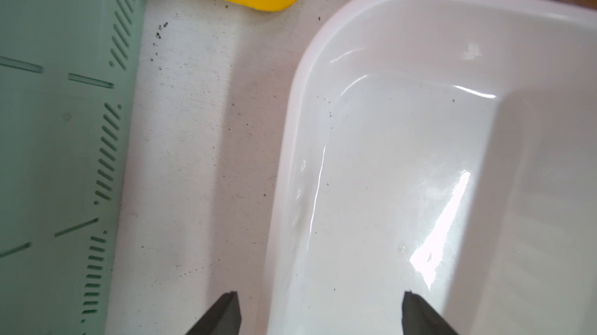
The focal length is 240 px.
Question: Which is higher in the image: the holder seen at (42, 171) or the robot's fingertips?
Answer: the holder seen at (42, 171)

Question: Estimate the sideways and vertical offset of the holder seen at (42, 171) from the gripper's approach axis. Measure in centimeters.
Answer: 13.6 centimeters left / 3.6 centimeters up

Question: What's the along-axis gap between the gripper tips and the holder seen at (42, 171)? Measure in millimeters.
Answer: ~43 millimeters

